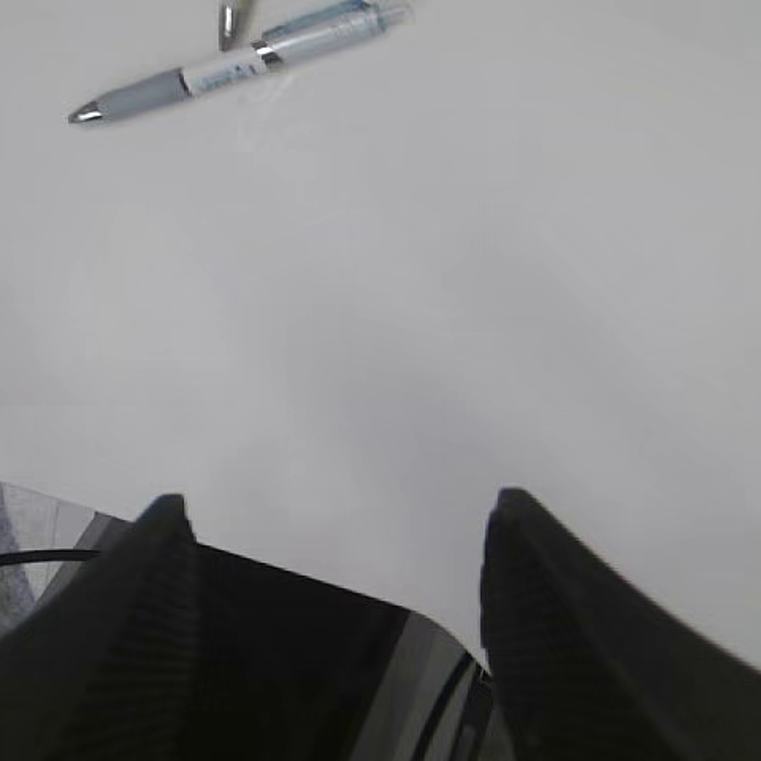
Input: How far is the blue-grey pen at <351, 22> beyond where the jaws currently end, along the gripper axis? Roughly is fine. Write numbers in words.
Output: twenty-three centimetres
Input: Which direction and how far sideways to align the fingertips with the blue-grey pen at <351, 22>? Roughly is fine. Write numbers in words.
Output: right: one centimetre
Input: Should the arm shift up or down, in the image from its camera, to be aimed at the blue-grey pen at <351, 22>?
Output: up
